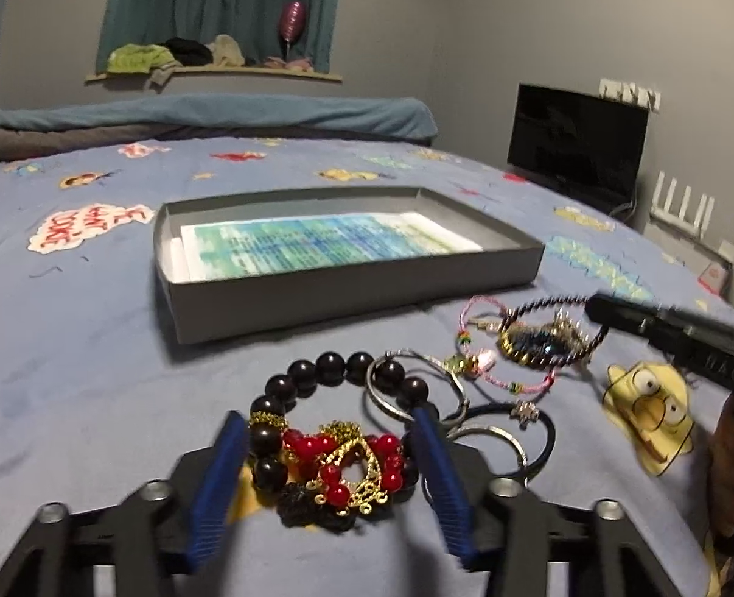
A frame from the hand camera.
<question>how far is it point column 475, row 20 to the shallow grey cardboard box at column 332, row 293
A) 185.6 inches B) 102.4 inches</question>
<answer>B</answer>
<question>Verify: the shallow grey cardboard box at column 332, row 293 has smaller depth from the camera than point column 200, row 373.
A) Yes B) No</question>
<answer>B</answer>
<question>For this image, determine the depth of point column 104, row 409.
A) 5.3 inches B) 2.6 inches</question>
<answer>A</answer>
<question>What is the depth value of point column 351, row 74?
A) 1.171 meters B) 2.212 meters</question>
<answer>B</answer>
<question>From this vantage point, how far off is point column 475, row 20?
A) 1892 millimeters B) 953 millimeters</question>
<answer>A</answer>
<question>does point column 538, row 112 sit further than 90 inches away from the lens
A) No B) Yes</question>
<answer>A</answer>
